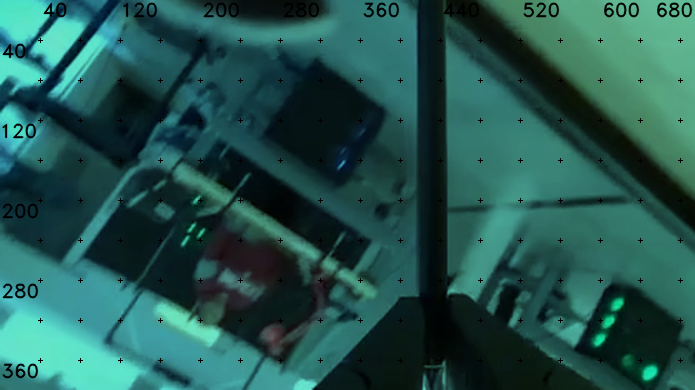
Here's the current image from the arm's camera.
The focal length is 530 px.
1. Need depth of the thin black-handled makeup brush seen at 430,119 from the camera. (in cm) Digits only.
10
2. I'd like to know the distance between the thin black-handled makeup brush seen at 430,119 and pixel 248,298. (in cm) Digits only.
291
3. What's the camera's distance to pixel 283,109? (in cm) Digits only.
277
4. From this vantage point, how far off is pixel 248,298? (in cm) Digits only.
290
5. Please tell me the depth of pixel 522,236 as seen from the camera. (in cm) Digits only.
288
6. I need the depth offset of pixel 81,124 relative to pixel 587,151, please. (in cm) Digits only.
258
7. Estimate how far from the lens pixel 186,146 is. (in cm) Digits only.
289
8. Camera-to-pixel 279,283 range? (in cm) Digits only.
292
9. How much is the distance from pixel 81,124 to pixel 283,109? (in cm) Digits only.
105
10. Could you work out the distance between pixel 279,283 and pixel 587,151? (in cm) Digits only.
273
